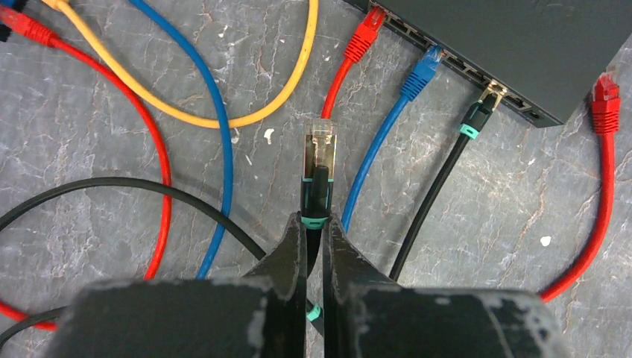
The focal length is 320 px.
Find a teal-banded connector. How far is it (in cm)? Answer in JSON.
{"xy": [319, 158], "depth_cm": 12.0}
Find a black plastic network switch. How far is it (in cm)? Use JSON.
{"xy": [540, 45], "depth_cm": 18.7}
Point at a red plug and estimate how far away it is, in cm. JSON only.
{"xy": [24, 26], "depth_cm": 21.2}
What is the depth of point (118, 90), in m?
0.227
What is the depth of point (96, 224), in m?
0.235
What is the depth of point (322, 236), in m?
0.113
